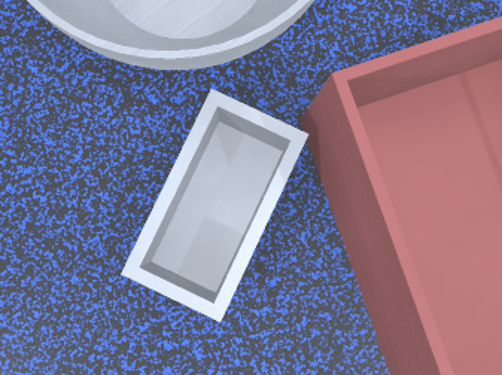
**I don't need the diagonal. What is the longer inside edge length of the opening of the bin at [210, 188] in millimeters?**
91

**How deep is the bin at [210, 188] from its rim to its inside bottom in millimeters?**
39

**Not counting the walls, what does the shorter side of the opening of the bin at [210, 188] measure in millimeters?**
41

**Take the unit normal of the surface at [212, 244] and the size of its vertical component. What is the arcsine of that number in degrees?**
90

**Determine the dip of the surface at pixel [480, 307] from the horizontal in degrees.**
0

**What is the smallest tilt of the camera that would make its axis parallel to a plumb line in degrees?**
5

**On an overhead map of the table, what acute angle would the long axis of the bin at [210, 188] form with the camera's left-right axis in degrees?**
65

